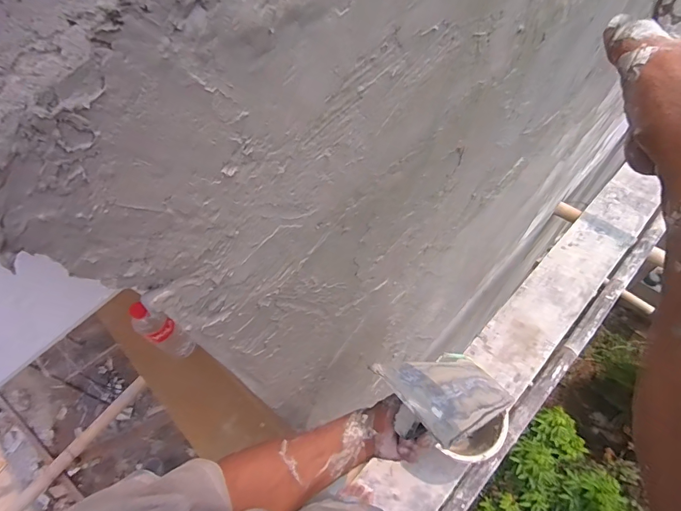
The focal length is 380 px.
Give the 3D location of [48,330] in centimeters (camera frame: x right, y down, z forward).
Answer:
(-21.2, 5.4, 27.8)

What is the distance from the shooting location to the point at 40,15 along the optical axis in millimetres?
116

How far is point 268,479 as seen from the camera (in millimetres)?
415

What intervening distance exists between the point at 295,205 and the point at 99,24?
14.7cm

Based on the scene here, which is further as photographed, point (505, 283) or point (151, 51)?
point (505, 283)

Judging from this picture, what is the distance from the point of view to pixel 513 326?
140.8 cm

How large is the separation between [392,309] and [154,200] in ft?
1.659

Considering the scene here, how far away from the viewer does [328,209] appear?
0.291m

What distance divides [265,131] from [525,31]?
290 mm

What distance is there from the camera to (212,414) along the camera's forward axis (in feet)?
2.613

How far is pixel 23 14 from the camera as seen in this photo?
0.371ft

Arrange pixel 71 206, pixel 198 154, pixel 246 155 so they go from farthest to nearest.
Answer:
pixel 246 155, pixel 198 154, pixel 71 206

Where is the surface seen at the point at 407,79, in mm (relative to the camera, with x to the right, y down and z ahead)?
(46, -121, 264)

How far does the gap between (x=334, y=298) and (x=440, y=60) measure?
0.247 m

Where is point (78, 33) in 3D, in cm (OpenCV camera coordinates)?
(-8.5, -7.2, 12.5)

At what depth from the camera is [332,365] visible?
1.849ft

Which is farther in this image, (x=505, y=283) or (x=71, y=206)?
(x=505, y=283)

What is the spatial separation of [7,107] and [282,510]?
435 millimetres

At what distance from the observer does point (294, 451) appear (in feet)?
1.444

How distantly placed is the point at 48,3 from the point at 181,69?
45 millimetres

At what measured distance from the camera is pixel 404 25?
0.757 ft

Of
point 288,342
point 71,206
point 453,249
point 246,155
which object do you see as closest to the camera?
point 71,206

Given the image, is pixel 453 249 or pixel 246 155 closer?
pixel 246 155
